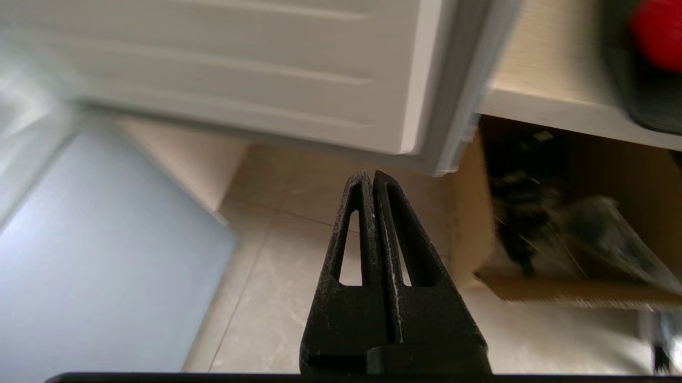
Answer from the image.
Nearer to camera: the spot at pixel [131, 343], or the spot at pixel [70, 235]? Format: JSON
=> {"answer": "spot at pixel [70, 235]"}
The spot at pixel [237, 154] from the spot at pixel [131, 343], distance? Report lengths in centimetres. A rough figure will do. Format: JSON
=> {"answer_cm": 63}
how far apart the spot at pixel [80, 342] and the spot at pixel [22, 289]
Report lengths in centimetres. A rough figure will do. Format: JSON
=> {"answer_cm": 17}
